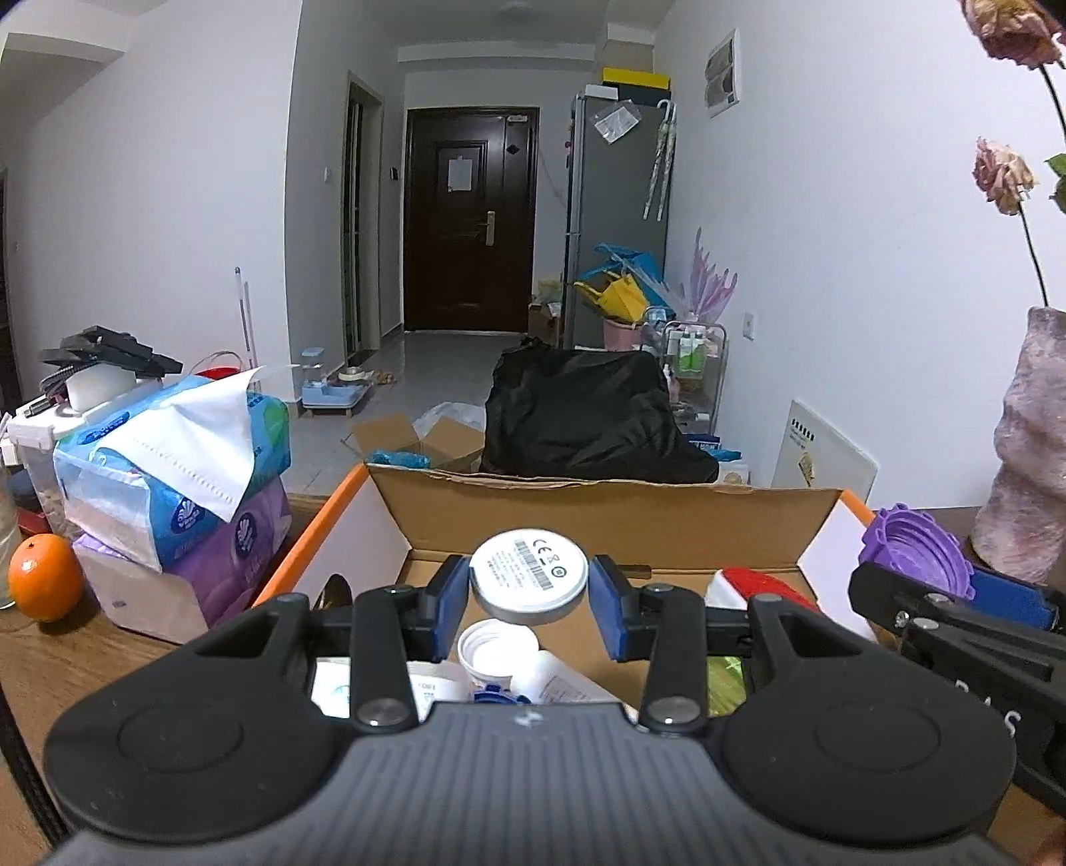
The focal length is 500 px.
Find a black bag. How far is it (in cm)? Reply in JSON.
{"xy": [586, 417], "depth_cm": 133.2}
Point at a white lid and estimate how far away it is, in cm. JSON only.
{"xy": [496, 649], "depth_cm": 23.1}
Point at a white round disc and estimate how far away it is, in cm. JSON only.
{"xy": [529, 575], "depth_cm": 14.4}
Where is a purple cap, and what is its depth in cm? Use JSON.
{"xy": [916, 549], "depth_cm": 15.3}
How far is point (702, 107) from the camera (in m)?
1.83
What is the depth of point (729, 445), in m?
1.70
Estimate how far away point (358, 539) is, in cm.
26.8
